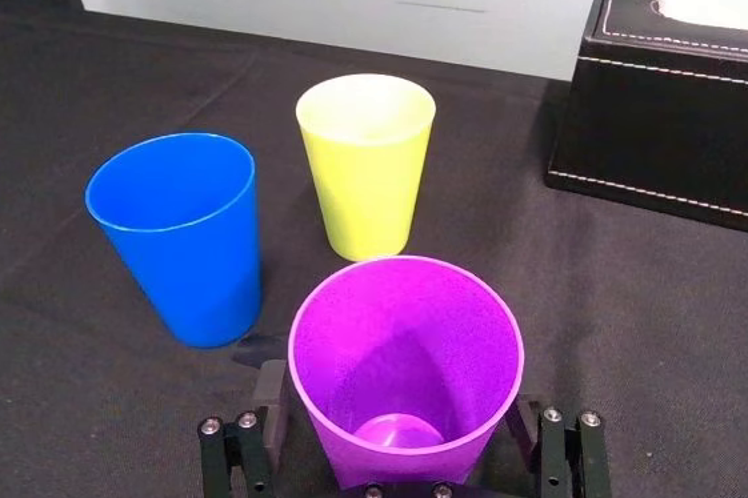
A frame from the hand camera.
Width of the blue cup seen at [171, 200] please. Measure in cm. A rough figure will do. 6 cm
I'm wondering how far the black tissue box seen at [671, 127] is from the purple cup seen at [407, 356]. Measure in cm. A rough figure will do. 19 cm
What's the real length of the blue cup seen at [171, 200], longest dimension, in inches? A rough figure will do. 4 in
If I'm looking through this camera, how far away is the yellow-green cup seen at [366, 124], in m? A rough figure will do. 0.28 m
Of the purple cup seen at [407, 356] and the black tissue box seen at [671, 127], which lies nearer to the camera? the purple cup
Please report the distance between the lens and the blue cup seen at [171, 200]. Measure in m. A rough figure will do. 0.24 m
